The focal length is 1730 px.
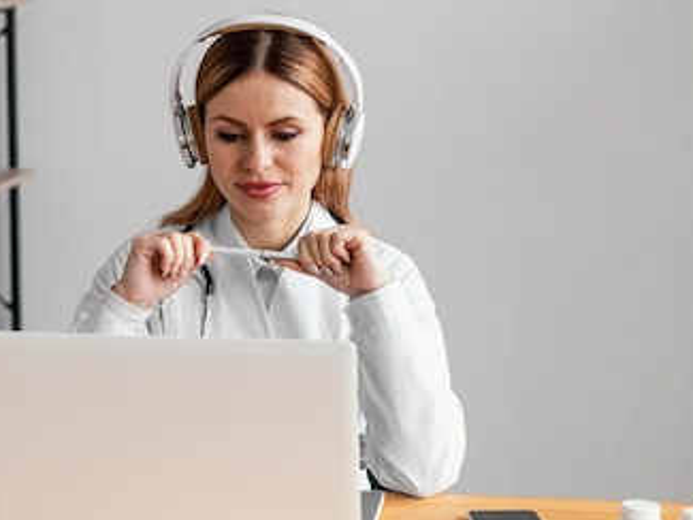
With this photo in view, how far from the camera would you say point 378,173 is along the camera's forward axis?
3716 millimetres

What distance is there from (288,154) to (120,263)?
0.31 meters

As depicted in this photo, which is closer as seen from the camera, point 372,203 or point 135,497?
point 135,497

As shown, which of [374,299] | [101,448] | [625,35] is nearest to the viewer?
[101,448]

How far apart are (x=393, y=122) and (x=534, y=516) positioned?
172 cm

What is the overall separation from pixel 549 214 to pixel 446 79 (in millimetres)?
358

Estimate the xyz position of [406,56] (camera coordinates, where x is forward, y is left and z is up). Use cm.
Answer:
(367, -13, 43)

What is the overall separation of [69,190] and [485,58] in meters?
0.96

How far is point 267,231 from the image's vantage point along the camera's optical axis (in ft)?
7.99

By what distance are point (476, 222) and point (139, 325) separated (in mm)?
1551

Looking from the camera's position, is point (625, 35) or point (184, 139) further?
point (625, 35)

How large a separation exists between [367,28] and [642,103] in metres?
0.59

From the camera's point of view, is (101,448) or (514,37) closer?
(101,448)

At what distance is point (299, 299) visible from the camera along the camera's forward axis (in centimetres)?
241

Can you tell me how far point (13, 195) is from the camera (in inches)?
149

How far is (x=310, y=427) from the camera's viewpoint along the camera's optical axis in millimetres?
1810

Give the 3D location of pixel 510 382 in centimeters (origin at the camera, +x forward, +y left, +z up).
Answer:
(378, -36, -27)

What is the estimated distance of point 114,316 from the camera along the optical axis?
226 cm

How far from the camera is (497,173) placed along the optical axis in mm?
3692

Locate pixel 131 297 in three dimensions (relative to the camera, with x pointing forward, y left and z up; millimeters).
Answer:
(2252, 281, -49)

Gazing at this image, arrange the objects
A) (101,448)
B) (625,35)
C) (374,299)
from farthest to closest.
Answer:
1. (625,35)
2. (374,299)
3. (101,448)

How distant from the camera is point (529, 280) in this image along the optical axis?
12.2 feet

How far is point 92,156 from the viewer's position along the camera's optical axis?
3788 mm
